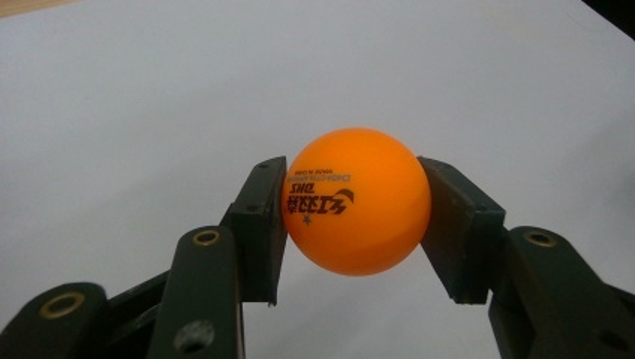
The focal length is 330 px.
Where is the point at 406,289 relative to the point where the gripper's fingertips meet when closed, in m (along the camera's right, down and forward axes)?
(0.040, 0.060, 0.071)

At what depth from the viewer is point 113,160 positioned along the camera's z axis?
0.604 feet

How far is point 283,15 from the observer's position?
265mm

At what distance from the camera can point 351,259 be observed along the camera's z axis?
0.250ft

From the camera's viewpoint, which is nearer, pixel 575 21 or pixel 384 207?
pixel 384 207

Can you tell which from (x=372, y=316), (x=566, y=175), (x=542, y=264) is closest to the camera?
(x=542, y=264)

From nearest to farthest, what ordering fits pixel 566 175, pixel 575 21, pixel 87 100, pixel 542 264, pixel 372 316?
pixel 542 264, pixel 372 316, pixel 87 100, pixel 566 175, pixel 575 21

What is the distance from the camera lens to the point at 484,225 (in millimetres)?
72

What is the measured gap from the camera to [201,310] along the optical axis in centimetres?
5.2

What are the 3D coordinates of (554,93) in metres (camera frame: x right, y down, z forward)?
(0.211, -0.077, 0.287)

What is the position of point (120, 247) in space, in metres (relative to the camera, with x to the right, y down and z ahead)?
(-0.100, 0.035, 0.164)

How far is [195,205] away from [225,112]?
66 mm

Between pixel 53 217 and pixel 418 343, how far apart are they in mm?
200

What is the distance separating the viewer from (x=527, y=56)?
0.304m

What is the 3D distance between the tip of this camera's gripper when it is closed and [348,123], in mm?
123

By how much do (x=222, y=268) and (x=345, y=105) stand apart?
190 millimetres

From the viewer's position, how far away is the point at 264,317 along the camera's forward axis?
6.39 inches

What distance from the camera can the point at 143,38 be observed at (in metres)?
0.227

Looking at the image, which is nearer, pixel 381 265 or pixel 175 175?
pixel 381 265

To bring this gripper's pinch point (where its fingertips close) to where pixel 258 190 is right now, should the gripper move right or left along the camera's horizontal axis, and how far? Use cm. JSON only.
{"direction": "left", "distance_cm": 2.5}

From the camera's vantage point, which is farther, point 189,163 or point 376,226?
point 189,163

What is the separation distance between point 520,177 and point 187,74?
24.7 cm

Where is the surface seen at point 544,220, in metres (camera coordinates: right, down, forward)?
(0.156, 0.028, 0.223)

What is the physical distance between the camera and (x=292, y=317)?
6.49 inches

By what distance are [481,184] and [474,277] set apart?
0.553 feet

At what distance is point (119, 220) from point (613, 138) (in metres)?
0.375

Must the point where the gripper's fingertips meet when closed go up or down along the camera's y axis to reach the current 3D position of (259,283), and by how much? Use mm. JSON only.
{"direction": "down", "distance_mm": 23}
